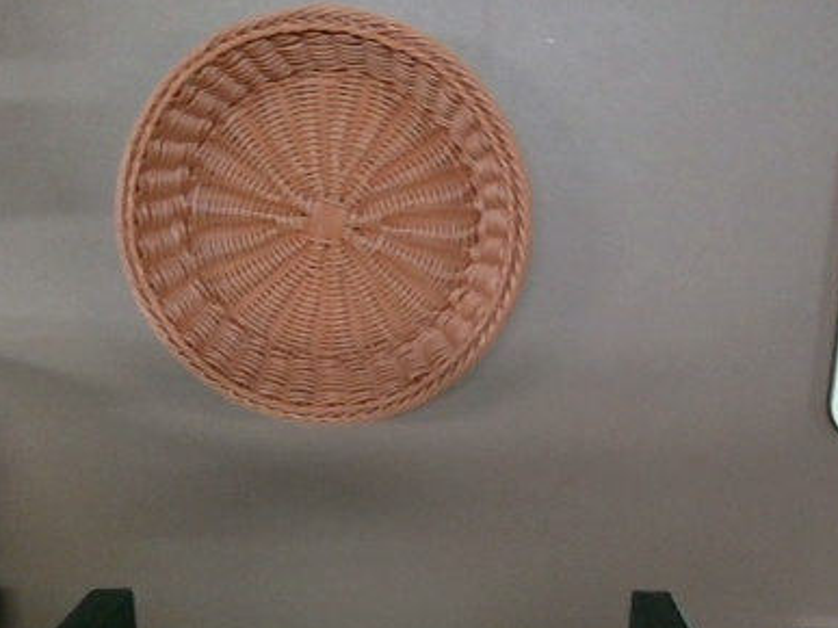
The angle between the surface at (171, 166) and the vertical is 37 deg.
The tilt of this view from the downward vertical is 11 deg.
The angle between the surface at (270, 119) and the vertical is 88 deg.
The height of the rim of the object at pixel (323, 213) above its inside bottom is 0.043 m.
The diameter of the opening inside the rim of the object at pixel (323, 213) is 0.275 m.
